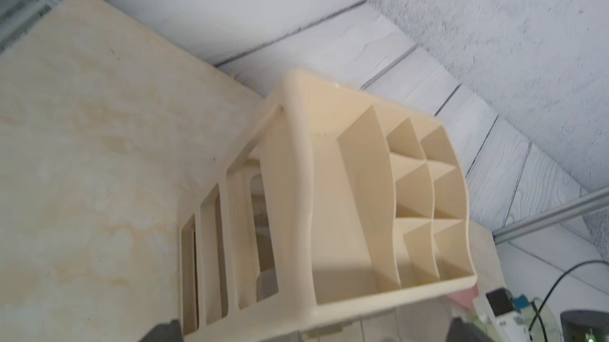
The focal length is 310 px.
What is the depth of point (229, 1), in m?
0.511
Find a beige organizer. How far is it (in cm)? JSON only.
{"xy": [324, 234], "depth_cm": 24.5}
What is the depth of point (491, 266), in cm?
83.1
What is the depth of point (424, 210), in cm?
28.0
